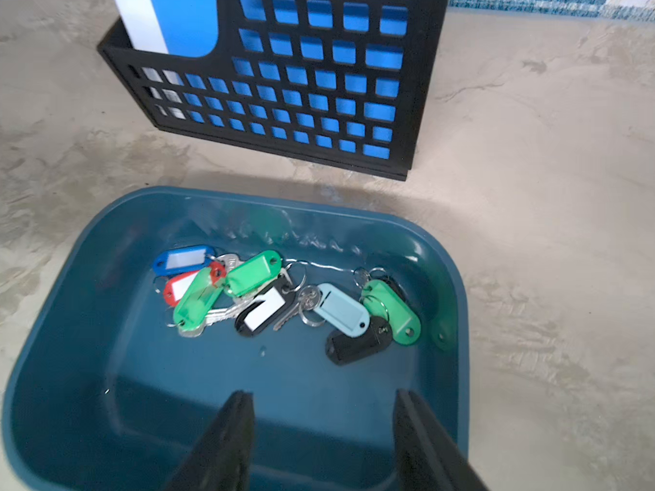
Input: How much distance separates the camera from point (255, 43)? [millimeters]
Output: Approx. 208mm
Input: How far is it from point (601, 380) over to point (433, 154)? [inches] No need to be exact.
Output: Approx. 8in
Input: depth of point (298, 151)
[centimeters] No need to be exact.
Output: Approx. 30cm
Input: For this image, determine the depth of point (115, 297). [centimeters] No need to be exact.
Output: Approx. 25cm
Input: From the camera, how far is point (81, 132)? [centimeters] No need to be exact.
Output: Approx. 34cm
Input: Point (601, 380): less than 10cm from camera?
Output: No
